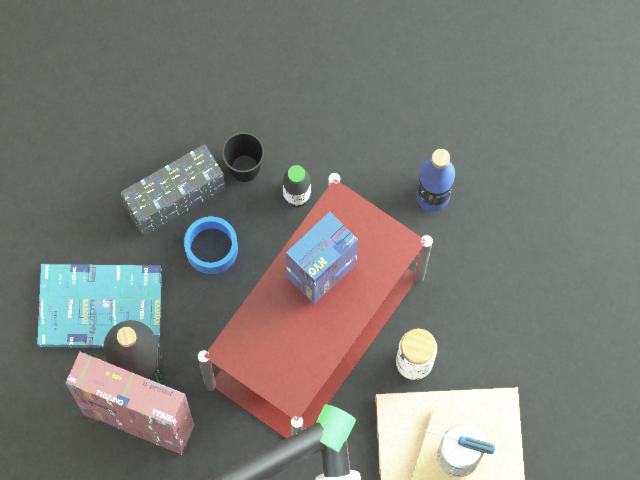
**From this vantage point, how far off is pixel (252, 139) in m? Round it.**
Roughly 3.7 m

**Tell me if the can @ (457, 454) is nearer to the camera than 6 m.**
Yes

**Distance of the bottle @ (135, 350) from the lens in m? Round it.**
Roughly 3.4 m

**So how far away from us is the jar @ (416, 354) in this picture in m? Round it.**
Roughly 3.5 m

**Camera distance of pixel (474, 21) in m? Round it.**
Roughly 3.8 m

